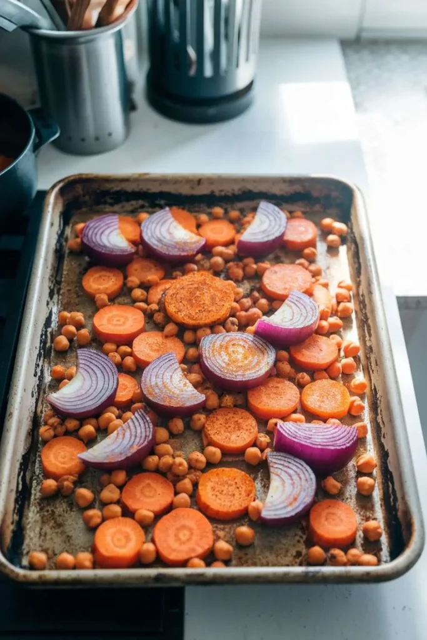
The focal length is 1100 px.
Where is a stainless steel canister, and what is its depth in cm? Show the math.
Pixel: (85, 84)
Opposite edges: (82, 30), (90, 152)
Size in pixels = √((90 - 82)² + (152 - 30)²) = 122 px
Real size ≈ 14.0 cm
Depth = focal length × real size / size in pixels = 1100 × 14.0 / 122 = 126.2 cm
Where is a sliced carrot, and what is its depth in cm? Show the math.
Pixel: (199, 299)
Opposite edges: (164, 304), (234, 295)
Size in pixels = √((234 - 164)² + (304 - 295)²) = 71 px
Real size ≈ 7.4 cm
Depth = focal length × real size / size in pixels = 1100 × 7.4 / 71 = 114.6 cm
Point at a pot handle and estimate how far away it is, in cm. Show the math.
Pixel: (43, 128)
Opposite edges: (37, 107), (47, 143)
Size in pixels = √((47 - 37)² + (143 - 107)²) = 37 px
Real size ≈ 4.1 cm
Depth = focal length × real size / size in pixels = 1100 × 4.1 / 37 = 121.9 cm
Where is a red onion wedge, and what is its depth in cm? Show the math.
Pixel: (317, 444)
Opposite edges: (274, 436), (355, 451)
Size in pixels = √((355 - 274)² + (451 - 436)²) = 82 px
Real size ≈ 7.8 cm
Depth = focal length × real size / size in pixels = 1100 × 7.8 / 82 = 104.6 cm
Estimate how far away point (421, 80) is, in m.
1.499
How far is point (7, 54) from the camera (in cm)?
132.1
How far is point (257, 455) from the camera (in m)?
1.053
